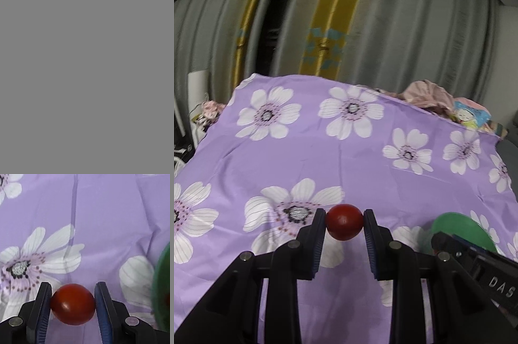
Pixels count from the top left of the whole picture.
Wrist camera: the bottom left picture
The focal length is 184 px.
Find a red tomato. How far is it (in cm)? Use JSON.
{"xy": [73, 305], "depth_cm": 10.8}
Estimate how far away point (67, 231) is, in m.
0.379
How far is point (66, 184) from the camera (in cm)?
51.7
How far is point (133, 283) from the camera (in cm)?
23.8
